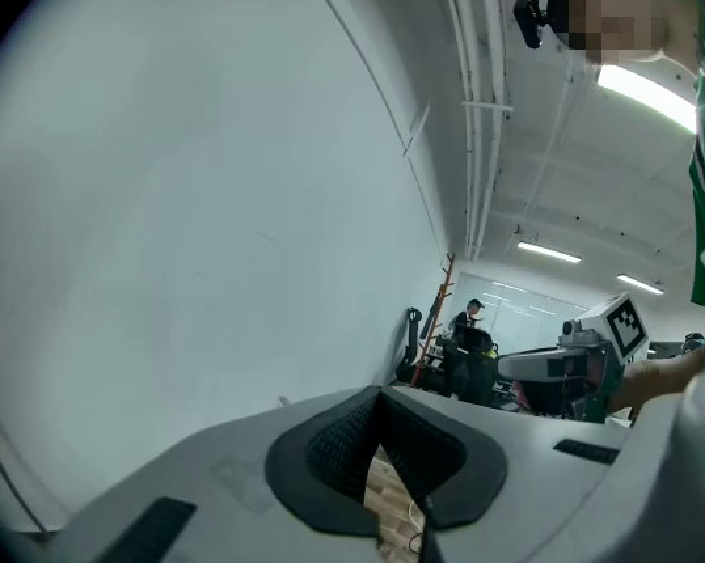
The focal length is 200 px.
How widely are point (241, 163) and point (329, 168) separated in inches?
14.31

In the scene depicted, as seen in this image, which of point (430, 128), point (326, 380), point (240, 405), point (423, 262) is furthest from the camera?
point (423, 262)

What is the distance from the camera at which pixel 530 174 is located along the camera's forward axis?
215.6cm

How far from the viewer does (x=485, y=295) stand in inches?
149.10

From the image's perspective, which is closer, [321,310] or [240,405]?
[240,405]

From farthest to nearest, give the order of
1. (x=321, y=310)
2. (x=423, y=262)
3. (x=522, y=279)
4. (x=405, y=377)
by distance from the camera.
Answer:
(x=522, y=279)
(x=423, y=262)
(x=405, y=377)
(x=321, y=310)

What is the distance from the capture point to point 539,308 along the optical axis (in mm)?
3084

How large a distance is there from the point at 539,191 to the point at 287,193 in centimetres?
388.2

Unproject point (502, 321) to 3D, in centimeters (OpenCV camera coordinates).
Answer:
(319.9, 84.3, 348.5)

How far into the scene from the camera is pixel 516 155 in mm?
2020

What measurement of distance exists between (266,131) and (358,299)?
0.924 m

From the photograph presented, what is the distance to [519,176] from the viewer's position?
7.567 ft

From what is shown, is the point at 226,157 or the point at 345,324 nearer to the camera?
the point at 226,157

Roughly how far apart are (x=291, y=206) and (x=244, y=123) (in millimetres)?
296

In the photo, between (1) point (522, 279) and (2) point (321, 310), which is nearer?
(2) point (321, 310)

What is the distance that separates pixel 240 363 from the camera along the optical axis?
611 millimetres

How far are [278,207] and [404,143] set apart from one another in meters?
1.049

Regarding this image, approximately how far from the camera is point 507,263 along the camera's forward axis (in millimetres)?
3573

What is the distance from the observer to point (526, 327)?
318.1 centimetres

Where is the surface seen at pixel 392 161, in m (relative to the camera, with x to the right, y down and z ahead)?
(0.233, -0.746, 1.106)

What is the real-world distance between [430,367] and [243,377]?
66.95 inches

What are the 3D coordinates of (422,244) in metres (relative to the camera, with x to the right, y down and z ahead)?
(0.737, -0.403, 1.994)

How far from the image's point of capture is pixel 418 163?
142.2 cm
